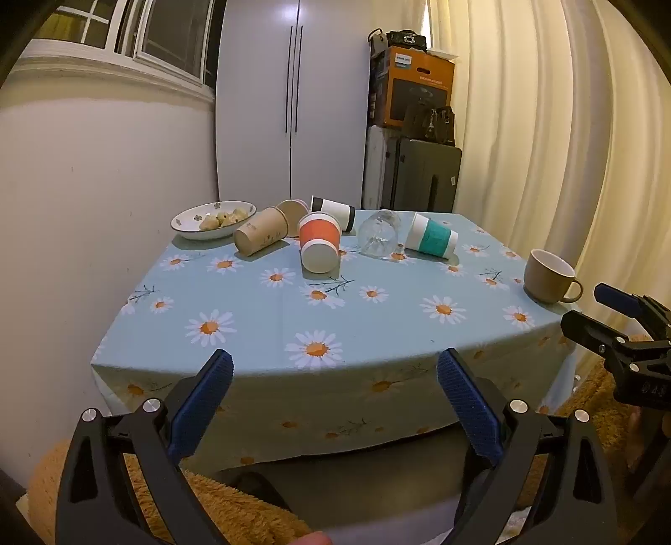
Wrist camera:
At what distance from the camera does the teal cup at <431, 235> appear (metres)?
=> 0.438 metres
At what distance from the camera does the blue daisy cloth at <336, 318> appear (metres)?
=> 0.311 metres
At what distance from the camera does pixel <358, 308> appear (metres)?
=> 0.329 metres
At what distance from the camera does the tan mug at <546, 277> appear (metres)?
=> 0.322 metres
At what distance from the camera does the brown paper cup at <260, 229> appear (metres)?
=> 0.421 metres
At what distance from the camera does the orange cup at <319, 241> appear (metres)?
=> 0.369 metres
